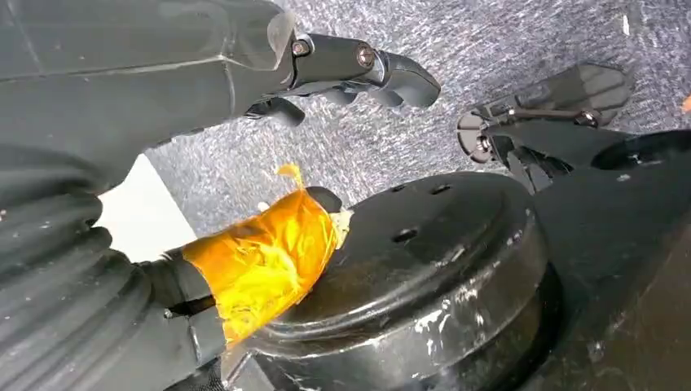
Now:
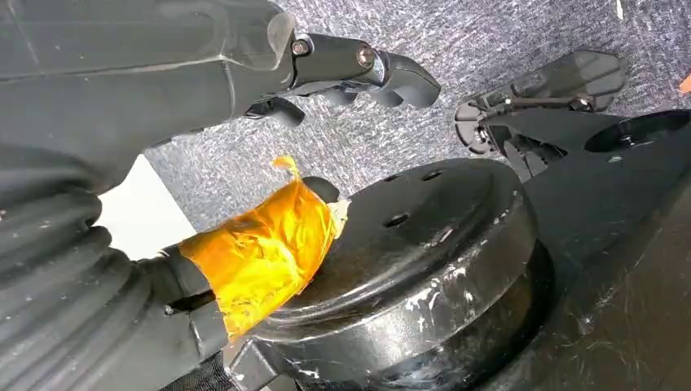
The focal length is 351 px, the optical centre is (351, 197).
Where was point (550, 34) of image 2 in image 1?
[556, 47]
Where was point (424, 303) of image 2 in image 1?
[434, 325]
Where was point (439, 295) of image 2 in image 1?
[450, 317]
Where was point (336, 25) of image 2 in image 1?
[342, 29]
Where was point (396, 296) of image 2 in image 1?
[405, 317]
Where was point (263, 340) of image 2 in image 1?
[263, 354]
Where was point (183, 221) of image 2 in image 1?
[181, 219]
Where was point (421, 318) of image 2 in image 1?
[430, 341]
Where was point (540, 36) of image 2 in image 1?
[546, 48]
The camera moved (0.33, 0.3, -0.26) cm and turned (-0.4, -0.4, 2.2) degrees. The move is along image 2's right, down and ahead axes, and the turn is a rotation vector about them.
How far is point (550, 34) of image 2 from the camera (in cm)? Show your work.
Match in image 1: (556, 47)
Lens distortion: small
Corrected for the turn = (556, 47) rotated by (0.4, 0.4, -2.2) degrees = (554, 36)
Parallax in x = 554 − 550 = 4 px, too small to triangulate
Depth by eye ≈ 44.6 cm
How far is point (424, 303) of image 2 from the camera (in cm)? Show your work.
Match in image 1: (434, 325)
Lens distortion: small
Corrected for the turn = (434, 325) rotated by (0.4, 0.4, -2.2) degrees = (441, 319)
Parallax in x = 441 − 424 = 17 px
Pixels from centre = 441 − 351 = 90 px
Depth = (focal length × move right − pixels from centre × move ahead) / parallax = (351 × 0.33 − 90 × (-0.26)) / 17 = (115.83 − (-23.4)) / 17 = 139.23 / 17 = 8.2 cm
